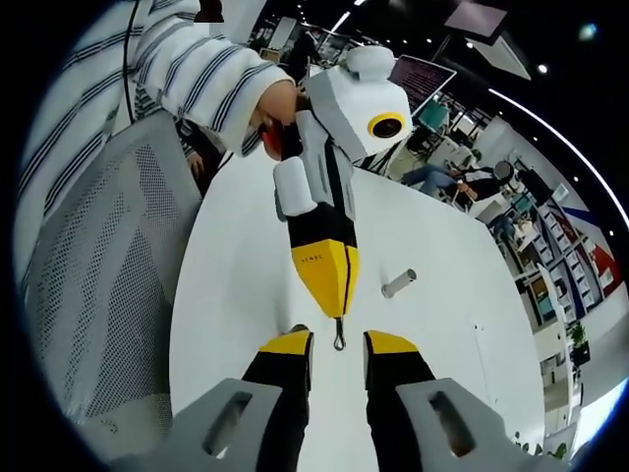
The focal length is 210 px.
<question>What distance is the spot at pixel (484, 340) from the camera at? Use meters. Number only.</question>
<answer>0.36</answer>
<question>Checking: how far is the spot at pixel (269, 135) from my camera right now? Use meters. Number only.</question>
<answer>0.15</answer>
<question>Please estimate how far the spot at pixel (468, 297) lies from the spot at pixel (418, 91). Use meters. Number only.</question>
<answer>0.61</answer>
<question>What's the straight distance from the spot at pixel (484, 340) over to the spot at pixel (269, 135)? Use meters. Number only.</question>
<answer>0.59</answer>
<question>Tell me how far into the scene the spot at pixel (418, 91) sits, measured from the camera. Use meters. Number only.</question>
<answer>0.48</answer>
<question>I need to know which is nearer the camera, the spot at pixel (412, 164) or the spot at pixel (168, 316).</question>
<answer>spot at pixel (168, 316)</answer>
